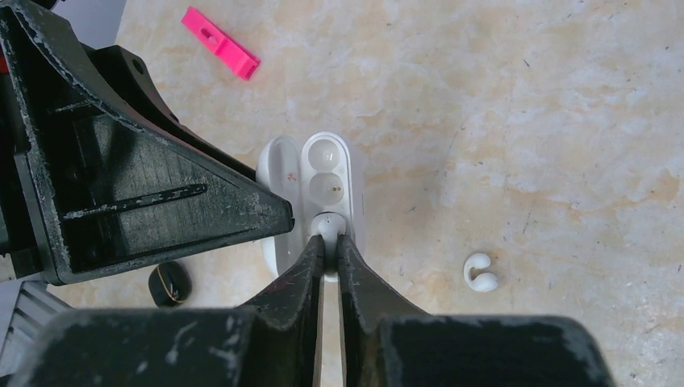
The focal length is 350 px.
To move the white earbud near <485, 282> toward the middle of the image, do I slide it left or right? left
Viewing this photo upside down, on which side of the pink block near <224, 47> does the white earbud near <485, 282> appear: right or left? left
